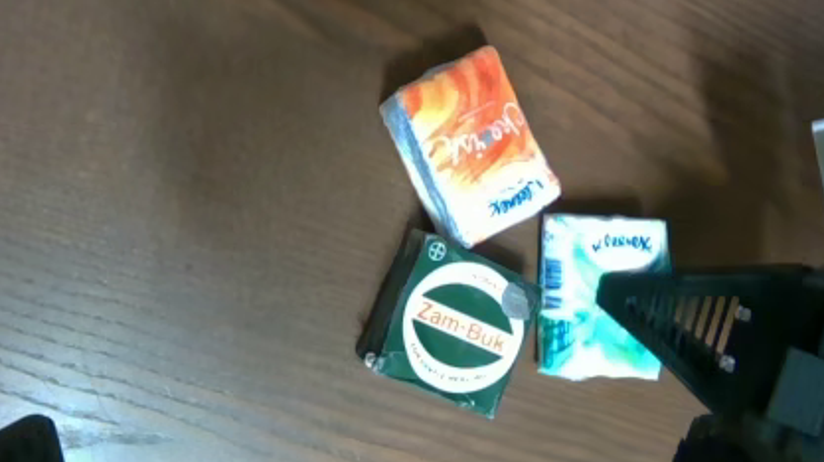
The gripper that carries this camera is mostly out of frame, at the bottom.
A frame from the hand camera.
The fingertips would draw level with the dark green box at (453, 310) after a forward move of 15.9 centimeters.
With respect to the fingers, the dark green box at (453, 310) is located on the right.
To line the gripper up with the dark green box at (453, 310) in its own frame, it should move 3.8 centimeters right and 8.0 centimeters down.
